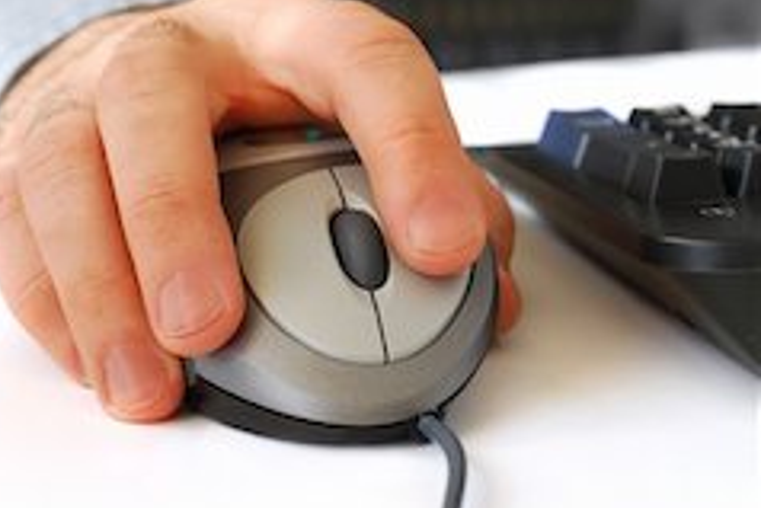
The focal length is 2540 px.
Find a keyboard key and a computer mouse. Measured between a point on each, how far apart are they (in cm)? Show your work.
Keyboard key: pixel (676, 177), depth ≈ 55.5 cm
Computer mouse: pixel (334, 305), depth ≈ 50.2 cm
Difference across the image ≈ 7.9 cm
Depth difference = 55.5 - 50.2 = 5.3 cm
Straight-line distance = √(difference across the image² + depth difference²) = √(7.9² + 5.3²) = 9.5 cm
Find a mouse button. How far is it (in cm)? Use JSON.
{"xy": [308, 269], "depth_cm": 50.9}
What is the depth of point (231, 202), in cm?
52.4
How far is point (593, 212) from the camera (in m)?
0.57
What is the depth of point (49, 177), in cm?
53.9
